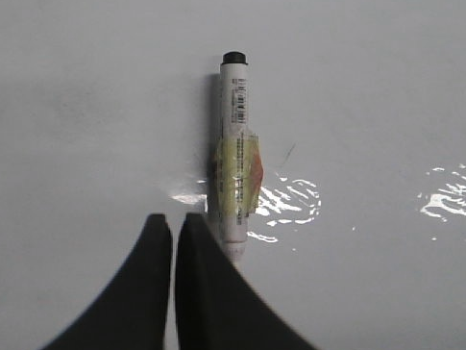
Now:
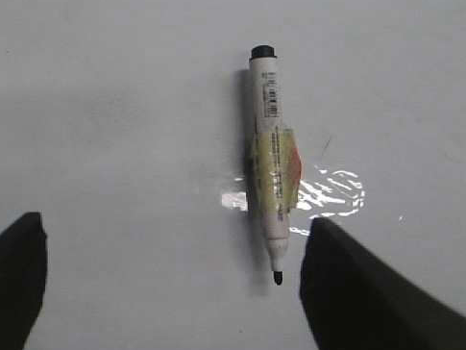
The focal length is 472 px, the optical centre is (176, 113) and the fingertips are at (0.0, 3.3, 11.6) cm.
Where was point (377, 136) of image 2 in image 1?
[337, 148]
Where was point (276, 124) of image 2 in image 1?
[242, 130]
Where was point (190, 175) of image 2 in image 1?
[154, 175]
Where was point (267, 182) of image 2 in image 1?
[229, 186]
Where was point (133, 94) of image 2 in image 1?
[101, 90]
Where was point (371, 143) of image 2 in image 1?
[331, 155]
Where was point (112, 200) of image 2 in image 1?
[72, 195]
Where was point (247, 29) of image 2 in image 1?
[220, 35]
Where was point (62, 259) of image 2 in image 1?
[16, 252]
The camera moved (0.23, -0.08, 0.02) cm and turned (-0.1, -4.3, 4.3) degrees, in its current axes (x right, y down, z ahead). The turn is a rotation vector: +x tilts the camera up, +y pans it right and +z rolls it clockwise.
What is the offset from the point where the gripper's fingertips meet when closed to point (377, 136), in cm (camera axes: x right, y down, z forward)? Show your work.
Same point in image 1: (337, 148)
Lens distortion: small
Corrected for the turn = (337, 148) rotated by (0.1, 4.3, -4.3) degrees = (380, 134)
Disparity in x = 380 - 377 = 3 px, too small to triangulate
Depth by eye ≈ 28.9 cm
Right of the camera = (x - centre x) × depth / focal length = (377 - 176) × 28.9 / 472 = 12.3 cm
Down from the camera = (y - centre y) × depth / focal length = (136 - 113) × 28.9 / 472 = 1.4 cm
Offset = (right, down, depth) - fingertips = (12.3, 1.4, 28.9) - (0.0, 3.3, 11.6) = (12.3, -1.9, 17.3) cm
Between the fingers? no
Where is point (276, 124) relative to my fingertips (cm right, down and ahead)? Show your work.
Same point in image 1: (242, 130)
Lens distortion: small
Corrected for the turn = (242, 130) rotated by (0.1, 4.3, -4.3) degrees = (280, 123)
Disparity in x = 280 - 276 = 4 px, too small to triangulate
Depth by eye ≈ 25.8 cm
Right of the camera = (x - centre x) × depth / focal length = (276 - 176) × 25.8 / 472 = 5.5 cm
Down from the camera = (y - centre y) × depth / focal length = (124 - 113) × 25.8 / 472 = 0.6 cm
Offset = (right, down, depth) - fingertips = (5.5, 0.6, 25.8) - (0.0, 3.3, 11.6) = (5.5, -2.7, 14.2) cm
Between the fingers? no
